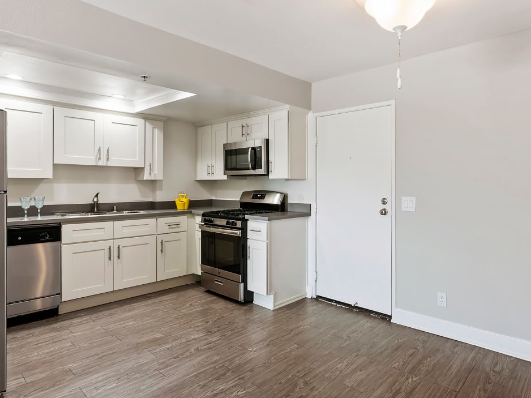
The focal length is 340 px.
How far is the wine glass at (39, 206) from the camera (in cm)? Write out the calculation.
Opposite edges: (39, 196), (38, 218)
Actual size ≈ 21.8 cm
Size in the image = sqrt((39 - 38)^2 + (218 - 196)^2) = 22 px
Depth = focal length * actual size / size in the image = 340 * 21.8 / 22 = 336.9 cm
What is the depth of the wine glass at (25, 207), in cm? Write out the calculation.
Opposite edges: (25, 196), (25, 219)
Actual size ≈ 22.4 cm
Size in the image = 219 - 196 = 23 px
Depth = focal length * actual size / size in the image = 340 * 22.4 / 23 = 331.1 cm
